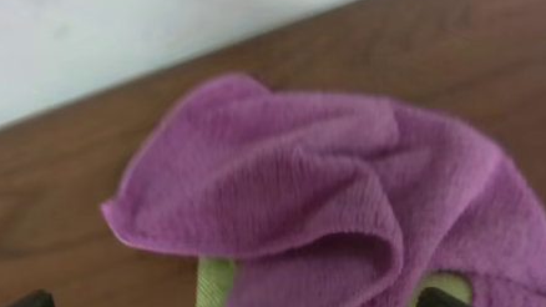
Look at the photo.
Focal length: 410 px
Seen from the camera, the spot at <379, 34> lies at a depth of 0.32 meters.
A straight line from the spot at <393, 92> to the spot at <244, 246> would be 0.16 meters long.
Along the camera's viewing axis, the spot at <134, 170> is 0.23 meters out.
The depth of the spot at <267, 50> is 0.31 meters.
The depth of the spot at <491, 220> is 0.21 meters.
